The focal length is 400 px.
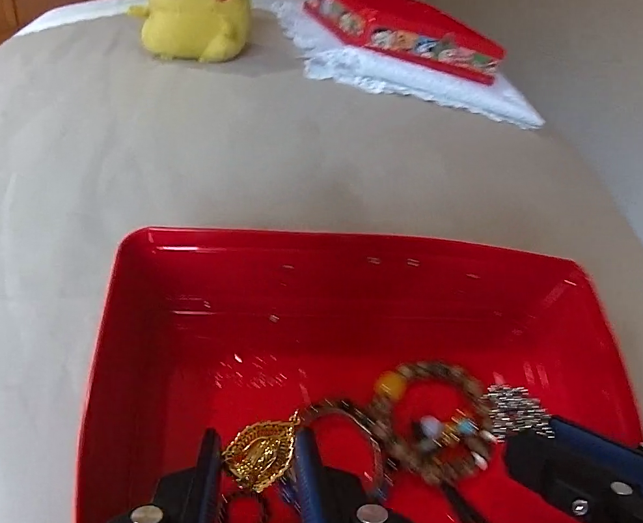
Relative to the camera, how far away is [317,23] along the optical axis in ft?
1.744

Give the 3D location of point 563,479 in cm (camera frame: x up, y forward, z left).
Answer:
(-5.9, 9.1, -7.7)

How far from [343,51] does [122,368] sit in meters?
0.425

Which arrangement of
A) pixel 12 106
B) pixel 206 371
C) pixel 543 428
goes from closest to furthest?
pixel 543 428 < pixel 206 371 < pixel 12 106

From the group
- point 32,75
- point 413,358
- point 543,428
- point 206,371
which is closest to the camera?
point 543,428

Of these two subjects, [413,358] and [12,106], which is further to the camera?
[12,106]

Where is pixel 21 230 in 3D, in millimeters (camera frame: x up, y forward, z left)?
(32, 219, 203)

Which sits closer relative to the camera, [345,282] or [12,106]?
[345,282]

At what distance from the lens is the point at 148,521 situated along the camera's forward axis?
63 millimetres

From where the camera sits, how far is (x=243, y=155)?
30.5cm

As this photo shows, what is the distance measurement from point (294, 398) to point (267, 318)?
47 mm

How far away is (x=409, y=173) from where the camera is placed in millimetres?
337

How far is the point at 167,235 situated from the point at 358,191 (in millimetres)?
178

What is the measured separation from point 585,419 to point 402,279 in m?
0.140

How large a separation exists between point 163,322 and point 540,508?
9.37 inches

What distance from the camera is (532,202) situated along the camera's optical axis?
368 mm

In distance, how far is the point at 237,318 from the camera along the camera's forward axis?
207 mm

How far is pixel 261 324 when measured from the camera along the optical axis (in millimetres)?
210

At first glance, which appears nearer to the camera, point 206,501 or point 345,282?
point 206,501

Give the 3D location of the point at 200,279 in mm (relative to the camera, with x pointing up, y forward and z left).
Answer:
(-8, 182, 57)

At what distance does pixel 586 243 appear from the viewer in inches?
13.98

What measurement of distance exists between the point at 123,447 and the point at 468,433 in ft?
0.547

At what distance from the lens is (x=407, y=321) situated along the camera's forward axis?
0.748 ft
